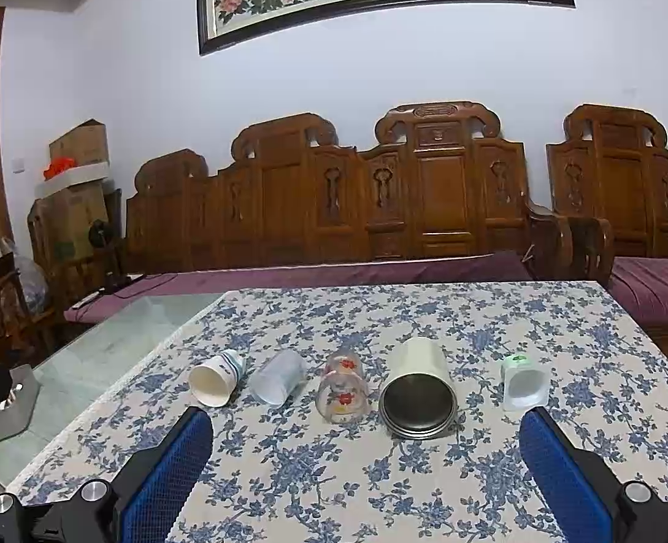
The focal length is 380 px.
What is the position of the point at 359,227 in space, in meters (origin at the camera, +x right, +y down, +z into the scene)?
(0.105, -0.188, 1.597)

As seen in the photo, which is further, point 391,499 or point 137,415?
point 137,415

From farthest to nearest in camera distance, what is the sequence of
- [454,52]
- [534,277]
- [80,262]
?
1. [80,262]
2. [454,52]
3. [534,277]

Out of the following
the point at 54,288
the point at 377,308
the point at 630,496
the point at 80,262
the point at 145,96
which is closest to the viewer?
the point at 630,496

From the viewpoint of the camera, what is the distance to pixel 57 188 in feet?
5.662

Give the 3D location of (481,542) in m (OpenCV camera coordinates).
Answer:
(0.128, 0.240, 0.254)

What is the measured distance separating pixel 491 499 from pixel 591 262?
36.12 inches

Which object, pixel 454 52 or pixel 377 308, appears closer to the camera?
pixel 377 308

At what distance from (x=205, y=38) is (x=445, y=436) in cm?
208.6

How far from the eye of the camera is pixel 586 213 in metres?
1.295

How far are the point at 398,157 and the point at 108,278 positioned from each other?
1.631 meters

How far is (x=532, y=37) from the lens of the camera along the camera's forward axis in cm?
124.1

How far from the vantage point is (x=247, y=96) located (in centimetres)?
170.0

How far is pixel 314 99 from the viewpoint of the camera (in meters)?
1.612

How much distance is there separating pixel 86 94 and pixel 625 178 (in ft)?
10.373

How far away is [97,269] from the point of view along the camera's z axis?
1809mm

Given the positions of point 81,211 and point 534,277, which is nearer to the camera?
point 534,277

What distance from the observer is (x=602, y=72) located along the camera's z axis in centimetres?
116.9

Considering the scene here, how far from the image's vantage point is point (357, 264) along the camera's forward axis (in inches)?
60.76

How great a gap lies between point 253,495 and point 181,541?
0.324 ft

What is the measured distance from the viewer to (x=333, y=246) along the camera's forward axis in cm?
163.8

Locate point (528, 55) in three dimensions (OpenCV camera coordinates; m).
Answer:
(0.800, -0.954, 1.272)

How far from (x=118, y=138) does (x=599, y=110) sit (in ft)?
8.521
